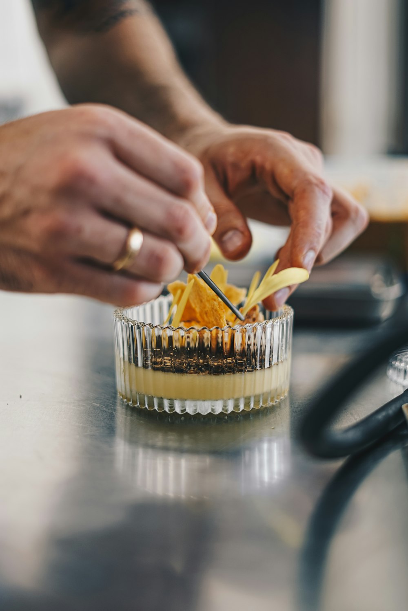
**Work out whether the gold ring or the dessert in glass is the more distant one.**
The dessert in glass.

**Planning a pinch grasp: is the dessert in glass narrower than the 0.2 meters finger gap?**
Yep.

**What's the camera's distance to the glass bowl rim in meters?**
0.461 meters.

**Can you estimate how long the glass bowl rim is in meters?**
0.097 meters.

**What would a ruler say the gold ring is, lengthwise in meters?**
0.020 meters.

